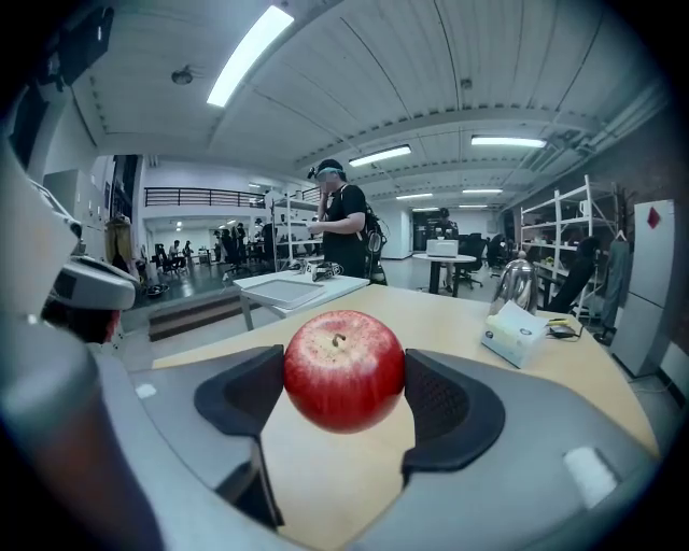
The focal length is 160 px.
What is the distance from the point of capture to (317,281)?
39.69 inches

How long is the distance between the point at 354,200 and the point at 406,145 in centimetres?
208.5

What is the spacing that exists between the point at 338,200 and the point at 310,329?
1.129m

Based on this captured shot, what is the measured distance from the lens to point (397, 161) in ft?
10.848

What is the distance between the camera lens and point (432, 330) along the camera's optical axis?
16.84 inches

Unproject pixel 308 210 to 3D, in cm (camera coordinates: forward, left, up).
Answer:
(389.7, 93.9, 150.8)

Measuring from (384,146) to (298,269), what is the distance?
2963 mm

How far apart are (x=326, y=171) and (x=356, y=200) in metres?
0.344

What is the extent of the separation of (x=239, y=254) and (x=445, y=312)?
4645 millimetres

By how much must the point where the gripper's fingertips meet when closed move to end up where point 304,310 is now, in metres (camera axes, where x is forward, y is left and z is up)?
(0.526, 0.161, -0.108)

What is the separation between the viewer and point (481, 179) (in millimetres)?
3472

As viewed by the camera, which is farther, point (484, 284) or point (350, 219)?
point (484, 284)

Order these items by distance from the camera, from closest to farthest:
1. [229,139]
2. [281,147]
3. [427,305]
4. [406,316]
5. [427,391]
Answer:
[427,391] → [406,316] → [427,305] → [229,139] → [281,147]

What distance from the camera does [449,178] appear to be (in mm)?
3804

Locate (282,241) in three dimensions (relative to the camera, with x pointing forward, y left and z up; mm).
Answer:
(3318, 1349, 616)

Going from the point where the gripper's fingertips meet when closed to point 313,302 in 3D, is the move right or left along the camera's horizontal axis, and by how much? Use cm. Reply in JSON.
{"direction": "left", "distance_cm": 12.8}

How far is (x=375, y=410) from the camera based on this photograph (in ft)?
0.216

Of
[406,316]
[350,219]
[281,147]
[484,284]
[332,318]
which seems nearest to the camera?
[332,318]

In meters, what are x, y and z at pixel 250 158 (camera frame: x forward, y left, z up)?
(2.594, 1.901, 2.225)

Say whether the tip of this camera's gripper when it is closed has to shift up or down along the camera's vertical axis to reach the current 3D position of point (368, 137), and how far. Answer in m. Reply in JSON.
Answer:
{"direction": "up", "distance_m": 2.257}

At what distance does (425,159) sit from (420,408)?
4.356 m

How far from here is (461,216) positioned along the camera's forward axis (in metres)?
4.765

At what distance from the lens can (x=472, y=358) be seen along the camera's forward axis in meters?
0.292

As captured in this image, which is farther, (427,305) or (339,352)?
(427,305)

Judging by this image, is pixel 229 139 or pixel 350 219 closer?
pixel 350 219

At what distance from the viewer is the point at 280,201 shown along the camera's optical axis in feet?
10.001

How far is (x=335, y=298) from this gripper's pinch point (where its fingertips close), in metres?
0.663
